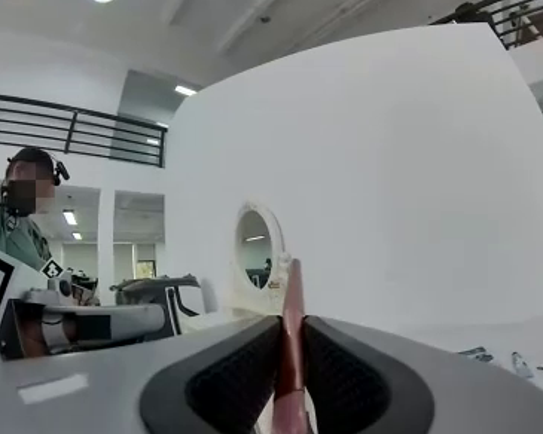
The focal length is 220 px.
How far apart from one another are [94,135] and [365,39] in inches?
152.15

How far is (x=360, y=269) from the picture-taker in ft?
3.29

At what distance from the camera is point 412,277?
0.81m

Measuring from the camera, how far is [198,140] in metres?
2.49

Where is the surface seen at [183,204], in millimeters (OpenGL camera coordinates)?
(-1079, 154, -2703)

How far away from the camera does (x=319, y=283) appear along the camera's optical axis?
1184 millimetres

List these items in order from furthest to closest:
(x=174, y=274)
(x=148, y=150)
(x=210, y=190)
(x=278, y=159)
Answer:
(x=148, y=150) > (x=174, y=274) > (x=210, y=190) > (x=278, y=159)

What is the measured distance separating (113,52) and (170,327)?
4.92m

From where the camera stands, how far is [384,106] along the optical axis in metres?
0.92

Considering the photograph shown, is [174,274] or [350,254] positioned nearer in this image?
[350,254]

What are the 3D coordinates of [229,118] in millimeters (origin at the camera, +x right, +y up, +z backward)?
(-400, 918, -1998)

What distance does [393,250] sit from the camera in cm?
88.6

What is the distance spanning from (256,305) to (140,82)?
4934mm

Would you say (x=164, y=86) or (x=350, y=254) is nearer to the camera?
(x=350, y=254)

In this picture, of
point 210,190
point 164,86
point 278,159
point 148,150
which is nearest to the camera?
point 278,159

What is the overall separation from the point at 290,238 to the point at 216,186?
1.05m

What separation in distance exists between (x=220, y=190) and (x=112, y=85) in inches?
137.56

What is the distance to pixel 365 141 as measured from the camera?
1.00 m

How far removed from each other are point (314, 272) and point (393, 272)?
0.45m

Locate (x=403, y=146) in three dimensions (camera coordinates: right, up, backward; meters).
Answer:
(0.575, 0.314, -0.858)

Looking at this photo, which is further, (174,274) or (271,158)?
(174,274)

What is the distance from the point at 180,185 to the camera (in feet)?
9.32

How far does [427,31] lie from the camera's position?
0.73 metres
